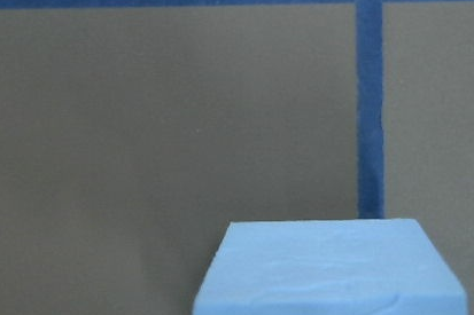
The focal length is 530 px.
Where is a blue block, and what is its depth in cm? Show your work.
Position in the image: (304, 288)
Edges: (201, 287), (461, 287)
Apparent size = 461 - 201 = 260 px
Real size ≈ 6.2 cm
Depth = focal length * real size / apparent size = 530 * 6.2 / 260 = 12.6 cm
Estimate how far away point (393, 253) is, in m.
0.146
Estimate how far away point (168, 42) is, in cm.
19.3
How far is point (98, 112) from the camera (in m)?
0.194
